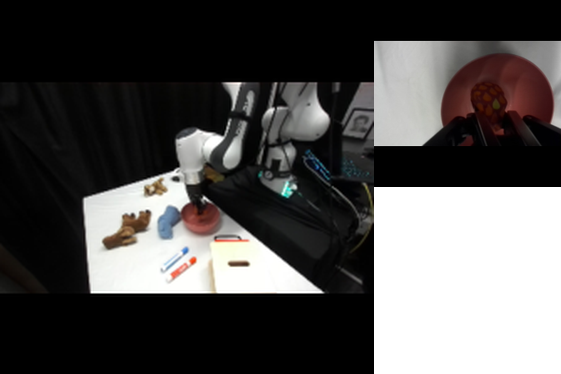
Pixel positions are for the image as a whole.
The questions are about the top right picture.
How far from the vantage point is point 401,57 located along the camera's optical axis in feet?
0.634

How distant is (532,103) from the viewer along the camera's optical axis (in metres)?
0.186

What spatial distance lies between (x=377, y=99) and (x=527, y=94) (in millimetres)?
297

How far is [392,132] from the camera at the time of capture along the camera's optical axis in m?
0.220

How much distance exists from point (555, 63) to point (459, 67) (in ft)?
0.638

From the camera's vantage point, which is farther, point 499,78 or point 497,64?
point 499,78

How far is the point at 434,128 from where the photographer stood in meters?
0.221

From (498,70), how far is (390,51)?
0.207 metres

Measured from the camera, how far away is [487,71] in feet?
0.628

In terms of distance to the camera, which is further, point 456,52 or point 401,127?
point 401,127

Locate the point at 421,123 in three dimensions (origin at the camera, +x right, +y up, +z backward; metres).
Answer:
(-0.101, -0.063, -0.218)

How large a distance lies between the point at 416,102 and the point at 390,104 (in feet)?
0.180

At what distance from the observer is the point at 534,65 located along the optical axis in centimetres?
14.9

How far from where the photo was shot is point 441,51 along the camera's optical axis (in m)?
0.194

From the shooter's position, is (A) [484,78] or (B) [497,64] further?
(A) [484,78]

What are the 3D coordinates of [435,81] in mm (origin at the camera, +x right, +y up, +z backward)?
(-65, 27, -203)

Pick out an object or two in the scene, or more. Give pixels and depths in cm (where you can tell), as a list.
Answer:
- red ball (488, 102)
- pink bowl (518, 79): 19.1 cm

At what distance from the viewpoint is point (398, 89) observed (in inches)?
8.02
